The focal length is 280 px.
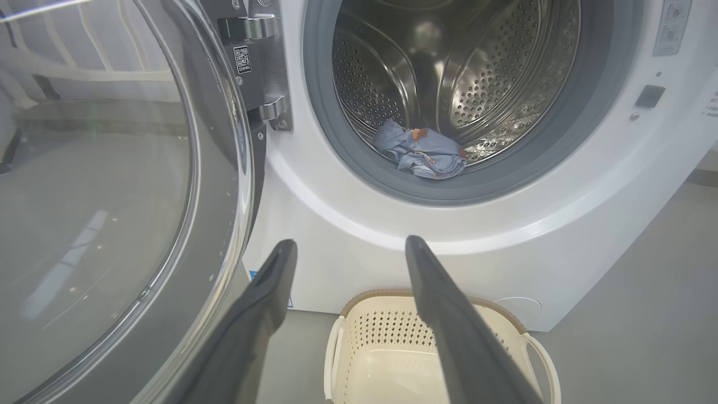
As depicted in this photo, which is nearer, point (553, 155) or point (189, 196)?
point (189, 196)

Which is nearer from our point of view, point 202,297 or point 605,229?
point 202,297

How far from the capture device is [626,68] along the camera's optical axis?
0.251 metres

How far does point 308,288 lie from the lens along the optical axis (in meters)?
0.474

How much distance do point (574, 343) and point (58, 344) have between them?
712mm

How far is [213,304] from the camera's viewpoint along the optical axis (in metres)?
0.173

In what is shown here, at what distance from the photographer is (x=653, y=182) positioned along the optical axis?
11.82 inches

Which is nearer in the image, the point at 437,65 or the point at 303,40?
the point at 303,40

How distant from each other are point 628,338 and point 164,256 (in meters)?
0.781

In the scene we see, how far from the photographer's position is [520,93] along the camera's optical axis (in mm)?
543

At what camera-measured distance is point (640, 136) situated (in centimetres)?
28.7

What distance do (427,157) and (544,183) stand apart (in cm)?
15.0

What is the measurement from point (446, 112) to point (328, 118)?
1.239ft

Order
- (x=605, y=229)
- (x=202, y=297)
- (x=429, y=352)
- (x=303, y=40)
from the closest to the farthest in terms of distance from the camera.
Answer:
(x=202, y=297) < (x=303, y=40) < (x=605, y=229) < (x=429, y=352)

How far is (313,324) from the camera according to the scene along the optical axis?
526 mm

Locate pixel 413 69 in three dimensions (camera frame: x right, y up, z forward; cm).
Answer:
(11.6, 26.9, 57.4)

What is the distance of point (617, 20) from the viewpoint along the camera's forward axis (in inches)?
8.96

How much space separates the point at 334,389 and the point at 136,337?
248mm

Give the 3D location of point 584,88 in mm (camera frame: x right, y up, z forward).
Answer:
(237, 114, 278)

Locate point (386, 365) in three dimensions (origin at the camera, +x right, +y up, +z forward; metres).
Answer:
(0.049, -0.295, 0.475)

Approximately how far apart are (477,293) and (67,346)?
47.5 centimetres

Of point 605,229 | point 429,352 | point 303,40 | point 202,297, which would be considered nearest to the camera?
point 202,297

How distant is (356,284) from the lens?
454mm
